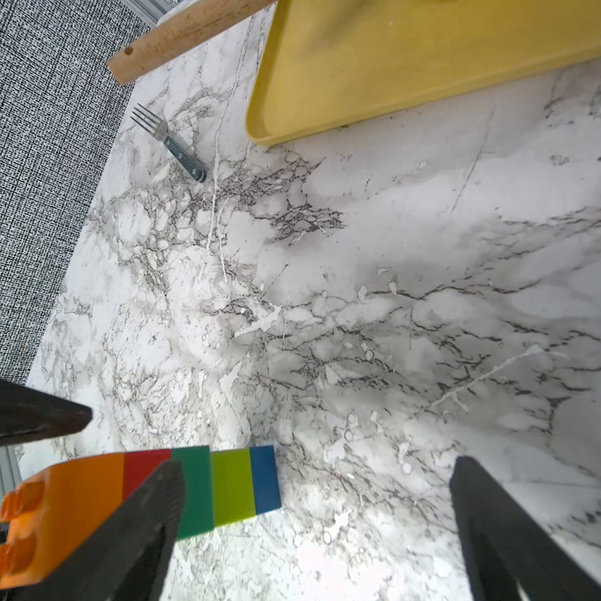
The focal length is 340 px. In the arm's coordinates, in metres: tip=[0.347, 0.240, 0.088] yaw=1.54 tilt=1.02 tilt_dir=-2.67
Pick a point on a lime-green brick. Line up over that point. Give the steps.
Lime-green brick: pixel (234, 506)
Spot straight below the gripper: (421, 466)
Offset right in the picture ≈ -0.085 m
Offset up in the picture ≈ -0.020 m
Picture right, in the arm's axes = (cos(yaw), sin(yaw)) = (cos(1.54), sin(1.54)) = (0.031, 1.000)
Picture up, in the arm's axes = (-sin(yaw), cos(yaw)) = (-1.000, 0.031)
Move = offset right * picture right + offset up * picture up = -0.085 * (0.031, 1.000) + (-0.020) * (-1.000, 0.031) = (0.017, -0.086) m
Goal = tip + move = (0.347, 0.240) + (0.017, -0.086) = (0.364, 0.154) m
Length of the move = sqrt(0.017^2 + (-0.086)^2) = 0.088 m
Lined up to begin with (within 0.02 m)? 0.088 >= 0.02, so no
